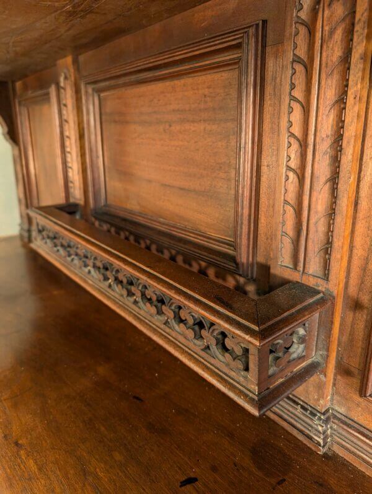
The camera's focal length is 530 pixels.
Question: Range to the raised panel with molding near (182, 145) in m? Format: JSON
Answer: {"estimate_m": 0.796}

